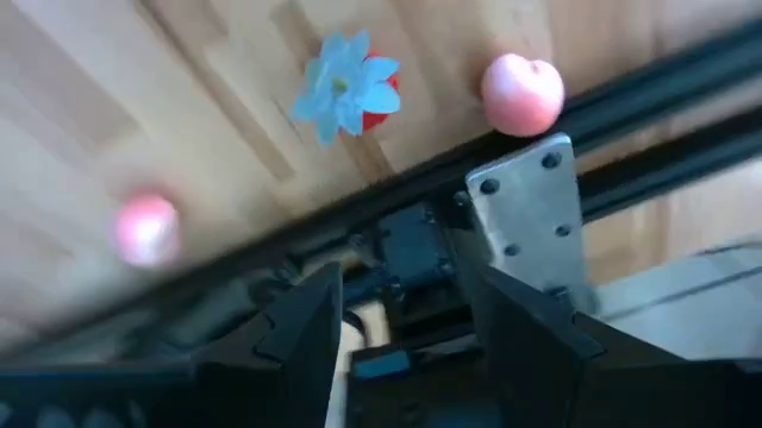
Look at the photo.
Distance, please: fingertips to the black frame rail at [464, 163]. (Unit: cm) 9.6 centimetres.
